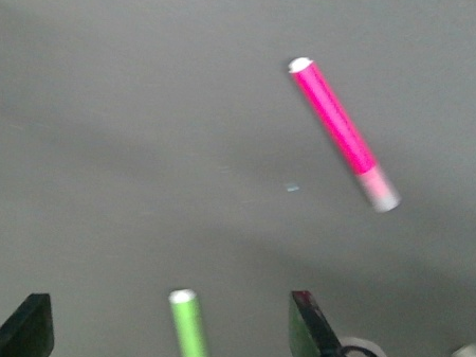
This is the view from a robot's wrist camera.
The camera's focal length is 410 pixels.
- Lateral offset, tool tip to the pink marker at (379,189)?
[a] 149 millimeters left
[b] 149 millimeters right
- [b]
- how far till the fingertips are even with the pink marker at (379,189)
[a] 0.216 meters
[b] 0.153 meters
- [b]
